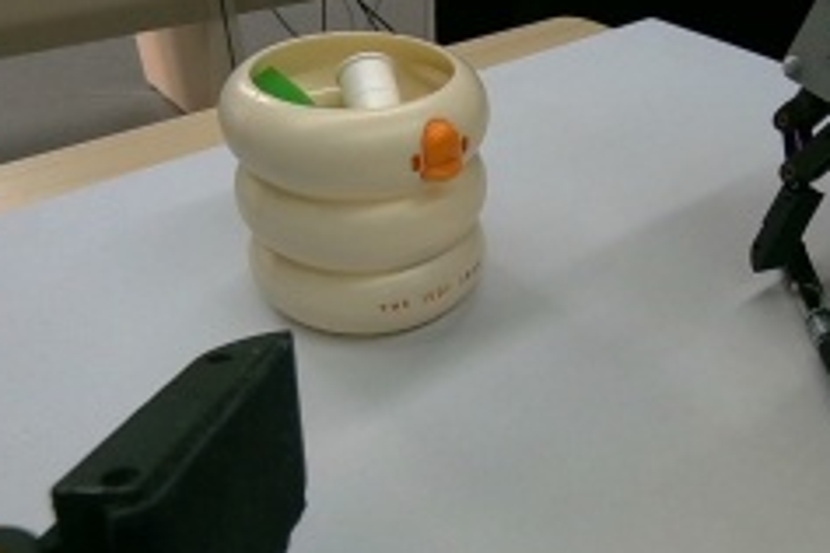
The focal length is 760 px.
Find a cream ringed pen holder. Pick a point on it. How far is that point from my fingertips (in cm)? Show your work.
Where the fingertips would meet: at (590, 369), depth ≈ 11.4 cm
Cream ringed pen holder: at (351, 113), depth ≈ 26.1 cm
Forward = object depth - fingertip depth = 26.1 - 11.4 = 14.7 cm
Right of the fingertips ≈ -6.9 cm
Down from the fingertips ≈ -7.8 cm
Straight-line distance = √(forward² + right² + down²) = √(14.7² + (-6.9)² + (-7.8)²) = 18.0 cm
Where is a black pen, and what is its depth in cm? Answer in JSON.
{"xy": [800, 278], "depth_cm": 35.8}
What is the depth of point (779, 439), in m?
0.289
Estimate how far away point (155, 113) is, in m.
2.021
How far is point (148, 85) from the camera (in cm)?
216.1
